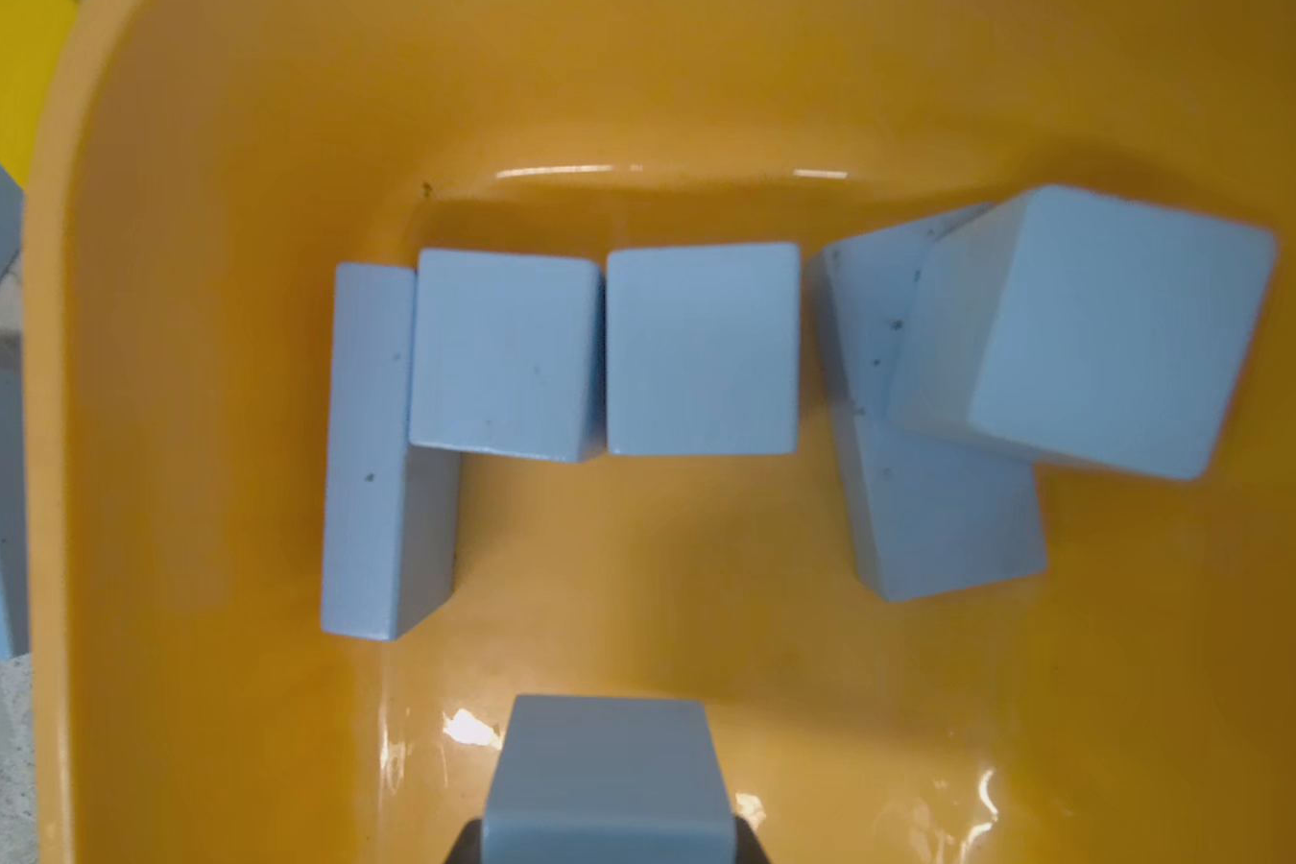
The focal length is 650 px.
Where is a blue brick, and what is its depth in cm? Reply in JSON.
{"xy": [394, 485], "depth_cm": 11.1}
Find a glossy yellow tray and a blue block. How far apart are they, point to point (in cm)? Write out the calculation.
Glossy yellow tray: pixel (1149, 781), depth ~ 10.1 cm
Blue block: pixel (612, 825), depth ~ 8.3 cm
Offset across the image ~ 8.5 cm
Depth offset = 10.1 - 8.3 = 1.8 cm
Total distance = sqrt(offset across the image**2 + depth offset**2) = sqrt(8.5**2 + 1.8**2) = 8.7 cm
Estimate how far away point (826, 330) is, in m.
0.120
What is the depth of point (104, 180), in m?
0.079
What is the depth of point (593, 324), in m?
0.103
